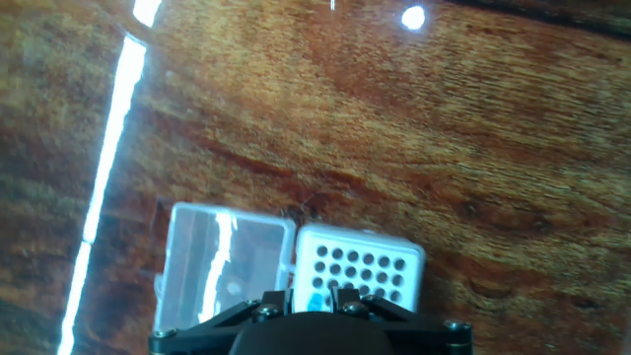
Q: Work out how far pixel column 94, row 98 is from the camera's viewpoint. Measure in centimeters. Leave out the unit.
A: 36.4
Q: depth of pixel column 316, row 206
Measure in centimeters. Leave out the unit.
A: 35.9
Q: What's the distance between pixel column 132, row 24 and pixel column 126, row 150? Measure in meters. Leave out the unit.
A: 0.102
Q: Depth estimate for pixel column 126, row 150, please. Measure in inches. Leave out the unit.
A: 14.3
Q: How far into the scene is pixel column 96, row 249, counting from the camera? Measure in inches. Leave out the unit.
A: 14.3
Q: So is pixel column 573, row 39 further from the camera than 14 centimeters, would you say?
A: yes
